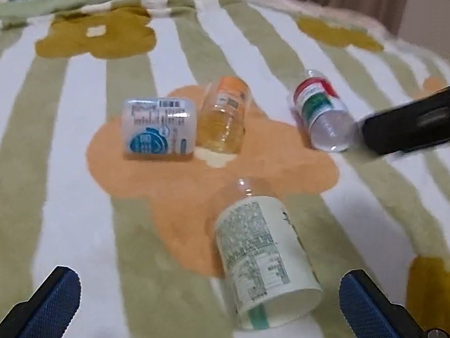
is a 2.6 cm opening between the fingers wide enough for the orange-capped bottle?
Answer: nope
In camera-relative terms, what left/right, up/down and forward/back movement carries the blue label at pixel x=150, y=141 to the position of the orange-capped bottle at pixel x=220, y=119? Use centimetres. No need to be exact. Positive means right and up and forward.
Answer: [7, 3, 2]
